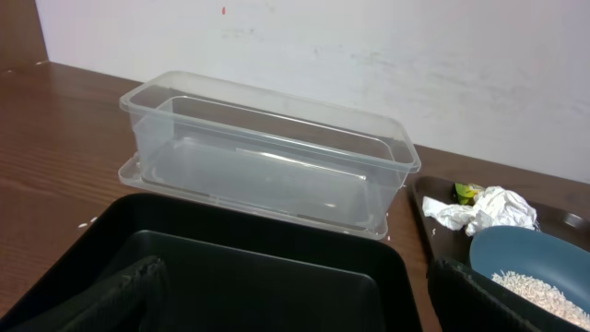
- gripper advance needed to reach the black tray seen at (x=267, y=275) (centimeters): 13.6
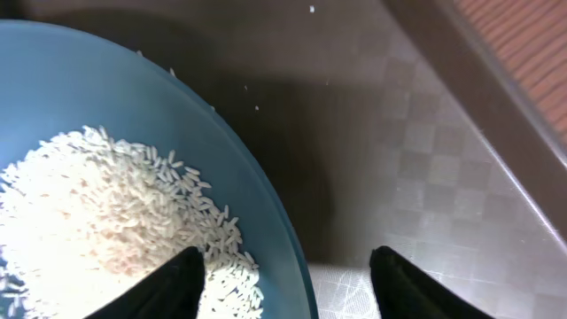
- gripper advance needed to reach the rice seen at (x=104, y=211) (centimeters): 3.4
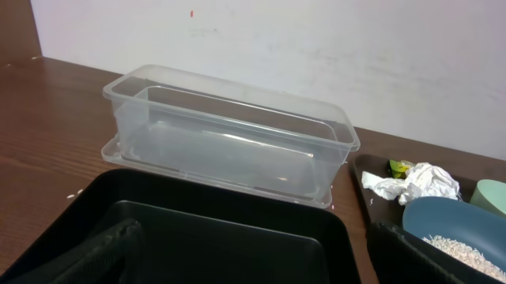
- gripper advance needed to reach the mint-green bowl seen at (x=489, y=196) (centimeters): 23.0
